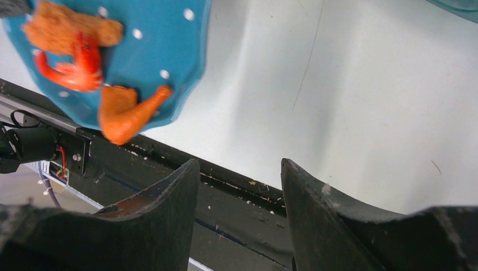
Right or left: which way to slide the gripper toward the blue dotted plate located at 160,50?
Left.

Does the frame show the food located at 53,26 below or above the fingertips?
In the frame, the food located at 53,26 is above the fingertips.

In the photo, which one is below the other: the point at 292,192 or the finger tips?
The point at 292,192 appears below the finger tips in the photo.

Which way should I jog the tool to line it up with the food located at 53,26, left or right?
Left, judging by the image.

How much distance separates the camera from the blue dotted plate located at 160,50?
Depth: 7.4 inches.

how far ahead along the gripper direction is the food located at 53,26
Approximately 3.8 inches.

